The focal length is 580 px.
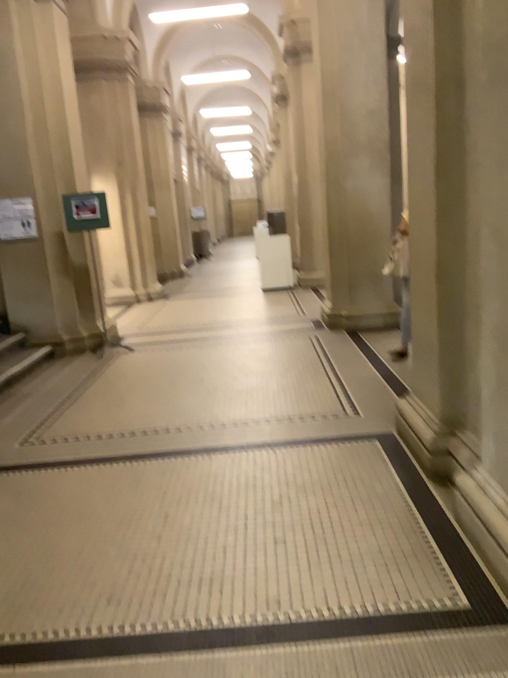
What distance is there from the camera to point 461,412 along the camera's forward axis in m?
2.81

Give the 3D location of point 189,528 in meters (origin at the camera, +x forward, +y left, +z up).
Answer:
(2.77, 0.31, -0.90)

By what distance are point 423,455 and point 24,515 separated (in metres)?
2.18

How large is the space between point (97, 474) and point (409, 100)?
9.09ft

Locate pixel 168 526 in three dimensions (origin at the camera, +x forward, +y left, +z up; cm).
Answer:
(281, 42, -90)

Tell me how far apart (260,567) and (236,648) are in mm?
459

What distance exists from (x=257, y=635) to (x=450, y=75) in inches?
99.0

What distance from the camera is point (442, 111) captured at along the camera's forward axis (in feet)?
9.14

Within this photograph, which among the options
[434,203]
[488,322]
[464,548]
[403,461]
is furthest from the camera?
[403,461]

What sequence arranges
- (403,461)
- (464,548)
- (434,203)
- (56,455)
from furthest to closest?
(56,455)
(403,461)
(434,203)
(464,548)

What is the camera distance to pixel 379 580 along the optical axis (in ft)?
7.43

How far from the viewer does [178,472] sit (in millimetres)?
3426

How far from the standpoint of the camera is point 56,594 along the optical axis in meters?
2.36

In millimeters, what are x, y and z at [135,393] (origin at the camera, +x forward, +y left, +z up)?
(4991, 1018, -466)

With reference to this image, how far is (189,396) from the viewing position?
482cm

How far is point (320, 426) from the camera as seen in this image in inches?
156

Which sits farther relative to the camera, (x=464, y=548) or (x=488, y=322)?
(x=464, y=548)

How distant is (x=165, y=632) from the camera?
2.09 meters

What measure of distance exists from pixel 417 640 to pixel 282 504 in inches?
42.3

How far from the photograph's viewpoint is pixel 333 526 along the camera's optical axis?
2.69m

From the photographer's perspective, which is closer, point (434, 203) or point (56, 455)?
point (434, 203)

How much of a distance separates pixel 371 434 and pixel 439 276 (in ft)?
4.04
